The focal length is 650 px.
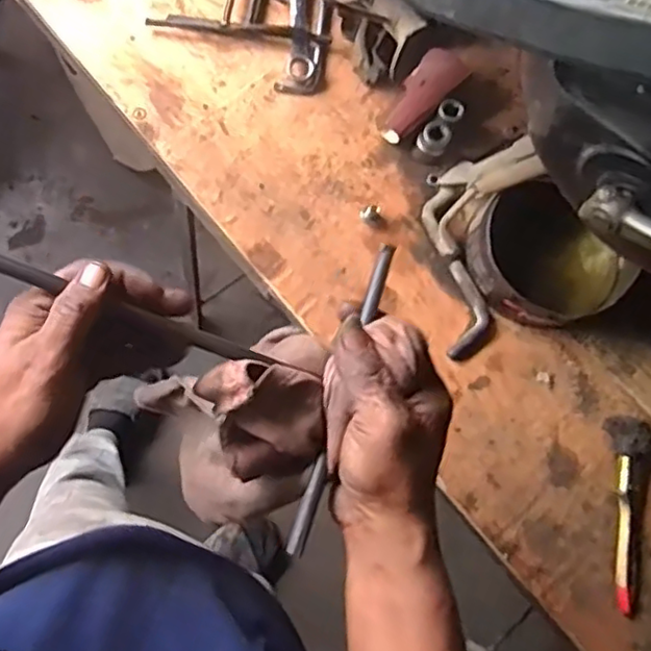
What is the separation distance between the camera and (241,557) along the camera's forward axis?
1.195 m

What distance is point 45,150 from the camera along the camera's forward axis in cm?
135.5

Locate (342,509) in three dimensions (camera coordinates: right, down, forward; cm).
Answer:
(0.5, 10.6, 40.0)

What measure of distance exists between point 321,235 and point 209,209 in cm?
11.8

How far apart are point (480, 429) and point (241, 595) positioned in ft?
1.051

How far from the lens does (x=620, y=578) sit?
0.629 meters

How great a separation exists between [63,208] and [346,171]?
89.7 cm

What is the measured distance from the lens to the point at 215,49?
2.293 ft

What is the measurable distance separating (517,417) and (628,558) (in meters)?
0.142

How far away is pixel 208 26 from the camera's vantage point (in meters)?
0.700

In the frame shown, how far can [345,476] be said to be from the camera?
38.4 cm

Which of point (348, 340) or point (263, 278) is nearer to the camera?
point (348, 340)

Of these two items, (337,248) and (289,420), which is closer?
(289,420)

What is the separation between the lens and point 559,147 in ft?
1.375

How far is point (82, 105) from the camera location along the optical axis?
4.472ft

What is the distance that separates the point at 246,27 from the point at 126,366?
18.45 inches

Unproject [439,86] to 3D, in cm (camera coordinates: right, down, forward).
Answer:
(11.0, -24.9, 68.5)

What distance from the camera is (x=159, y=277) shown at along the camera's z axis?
1.322 meters

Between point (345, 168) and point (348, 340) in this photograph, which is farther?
point (345, 168)

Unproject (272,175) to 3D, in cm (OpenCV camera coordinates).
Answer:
(-6.1, -16.0, 67.7)
